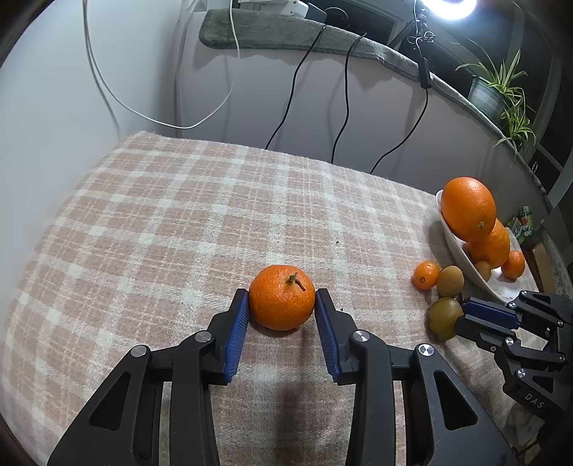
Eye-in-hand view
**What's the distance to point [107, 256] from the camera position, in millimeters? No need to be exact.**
121mm

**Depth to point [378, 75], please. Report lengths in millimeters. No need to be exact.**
300mm

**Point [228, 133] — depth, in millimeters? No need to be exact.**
410mm

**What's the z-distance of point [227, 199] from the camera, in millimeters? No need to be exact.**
181mm

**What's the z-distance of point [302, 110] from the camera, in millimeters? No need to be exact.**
374mm

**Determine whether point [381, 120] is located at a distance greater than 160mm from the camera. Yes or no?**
yes

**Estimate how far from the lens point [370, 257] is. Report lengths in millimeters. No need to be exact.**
174mm

